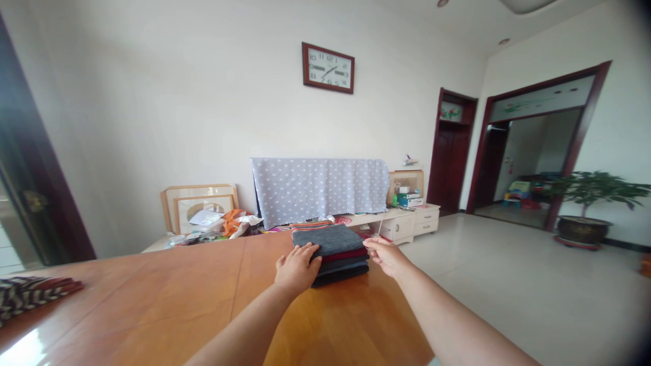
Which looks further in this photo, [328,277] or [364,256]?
[364,256]

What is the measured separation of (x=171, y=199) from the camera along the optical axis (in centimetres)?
134.6

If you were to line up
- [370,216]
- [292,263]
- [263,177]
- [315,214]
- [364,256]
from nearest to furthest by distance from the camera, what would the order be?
1. [292,263]
2. [364,256]
3. [263,177]
4. [315,214]
5. [370,216]

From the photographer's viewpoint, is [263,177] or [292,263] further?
[263,177]

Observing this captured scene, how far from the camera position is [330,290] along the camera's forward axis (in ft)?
1.405

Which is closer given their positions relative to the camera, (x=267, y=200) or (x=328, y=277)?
(x=328, y=277)

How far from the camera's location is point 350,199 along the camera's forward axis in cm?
164.2

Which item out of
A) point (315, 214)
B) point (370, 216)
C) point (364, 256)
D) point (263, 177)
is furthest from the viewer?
point (370, 216)

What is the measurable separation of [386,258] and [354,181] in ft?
4.147

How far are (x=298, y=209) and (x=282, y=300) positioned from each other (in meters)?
1.188

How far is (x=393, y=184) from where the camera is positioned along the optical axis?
215.7 centimetres

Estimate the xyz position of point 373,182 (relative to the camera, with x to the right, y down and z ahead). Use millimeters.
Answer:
(486, -70, 1705)

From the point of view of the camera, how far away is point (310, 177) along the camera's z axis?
4.620 ft

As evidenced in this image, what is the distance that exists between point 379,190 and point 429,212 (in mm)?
849

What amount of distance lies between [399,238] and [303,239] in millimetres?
1704

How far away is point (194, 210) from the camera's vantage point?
5.076 feet

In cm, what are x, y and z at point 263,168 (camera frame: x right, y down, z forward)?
(-48.6, -19.8, 123.2)

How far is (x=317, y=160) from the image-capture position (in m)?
1.406

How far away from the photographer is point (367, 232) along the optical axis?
190.1cm

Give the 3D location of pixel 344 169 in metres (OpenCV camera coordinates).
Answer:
(0.160, -0.234, 1.527)

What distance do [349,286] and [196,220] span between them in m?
1.424

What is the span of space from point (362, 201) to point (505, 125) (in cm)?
337.2

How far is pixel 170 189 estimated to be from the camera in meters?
1.314
